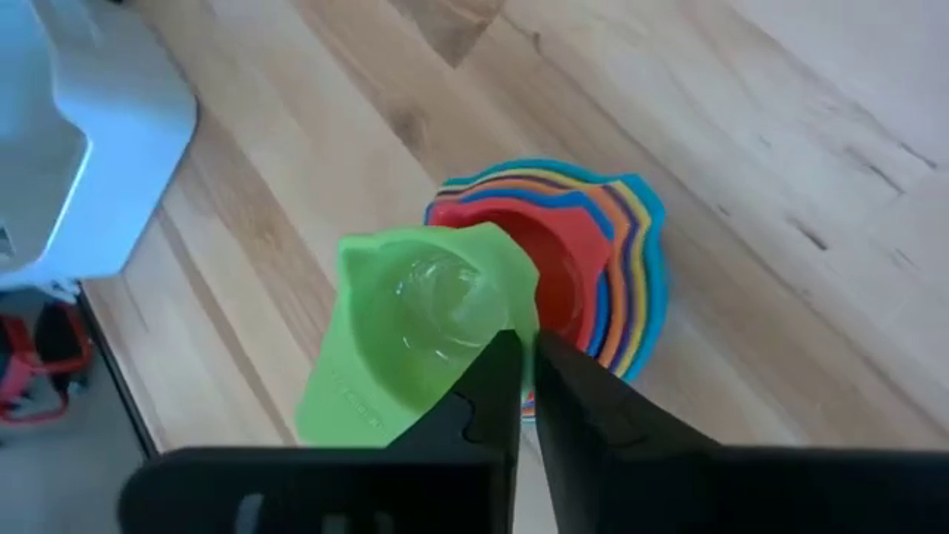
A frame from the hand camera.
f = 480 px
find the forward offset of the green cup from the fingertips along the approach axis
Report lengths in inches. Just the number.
1.0
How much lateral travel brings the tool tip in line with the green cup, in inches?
left by 0.9
